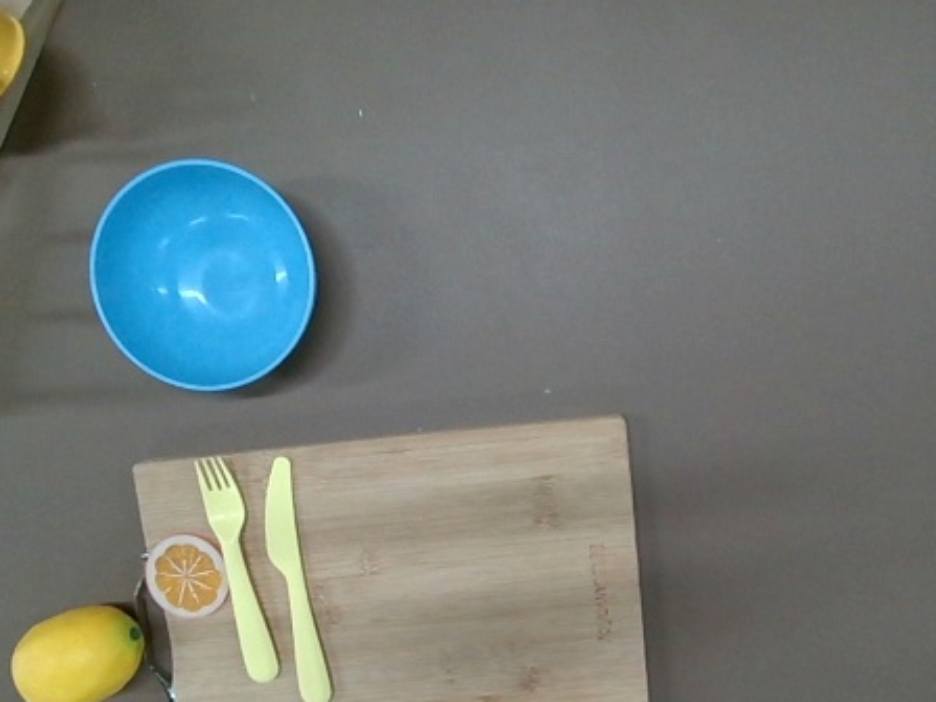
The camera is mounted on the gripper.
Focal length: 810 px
what is distance of the cutting board at pixel (475, 573) to the camera
Measure in meters.
Answer:
Estimated at 0.546 m.
How wide is the orange at pixel (182, 569) from the gripper's point of view (meters)?
Answer:
0.055 m or so.
Distance, the cutting board at pixel (475, 573) to the orange at pixel (182, 569) (meters)?
Answer:
roughly 0.197 m
